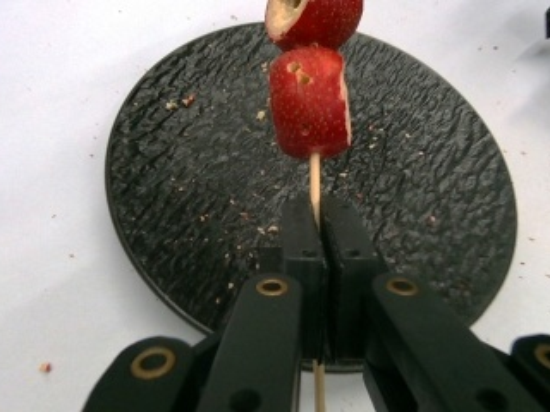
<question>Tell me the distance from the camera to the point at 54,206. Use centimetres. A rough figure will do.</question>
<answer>Roughly 18 cm.</answer>
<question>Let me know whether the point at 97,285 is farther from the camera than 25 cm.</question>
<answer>No.</answer>
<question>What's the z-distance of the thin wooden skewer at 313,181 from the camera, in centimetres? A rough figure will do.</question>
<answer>Roughly 10 cm.</answer>
